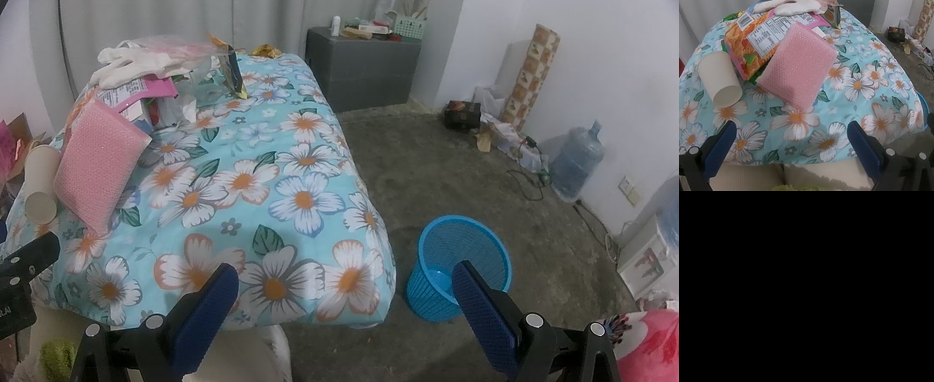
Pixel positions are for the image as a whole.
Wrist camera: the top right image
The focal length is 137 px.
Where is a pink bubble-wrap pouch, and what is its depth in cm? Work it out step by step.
Position in the image: (798, 67)
Edge pixels: (780, 99), (819, 36)
Size in the image = √((819 - 780)² + (99 - 36)²) = 74 px
Actual size ≈ 10.7 cm
Distance from the camera = focal length · actual size / size in the image = 137 · 10.7 / 74 = 19.8 cm
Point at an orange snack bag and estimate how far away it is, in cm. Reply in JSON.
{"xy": [754, 41], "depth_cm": 22.3}
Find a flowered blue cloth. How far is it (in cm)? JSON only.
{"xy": [873, 78], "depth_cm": 23.1}
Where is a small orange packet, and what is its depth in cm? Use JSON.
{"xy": [832, 15], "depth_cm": 33.5}
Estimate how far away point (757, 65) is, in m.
0.220
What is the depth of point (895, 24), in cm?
123.0
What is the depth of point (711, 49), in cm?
35.2
